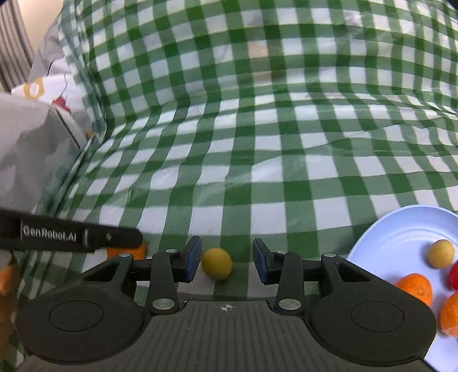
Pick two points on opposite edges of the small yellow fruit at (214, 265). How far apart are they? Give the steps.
True span ≈ 2.4 cm
Endpoints: (206, 274), (228, 252)
Span in the image = √((228 − 206)² + (274 − 252)²) = 31 px
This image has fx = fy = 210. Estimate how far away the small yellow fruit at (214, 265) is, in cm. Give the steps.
Depth = focal length × true span ÷ span in the image = 210 × 2.4 ÷ 31 = 16.3 cm
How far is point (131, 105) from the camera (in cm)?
38.7
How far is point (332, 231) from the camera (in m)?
0.170
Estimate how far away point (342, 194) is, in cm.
18.9
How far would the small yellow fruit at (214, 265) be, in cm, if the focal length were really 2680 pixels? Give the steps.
Depth = focal length × true span ÷ span in the image = 2680 × 2.4 ÷ 31 = 207.5 cm
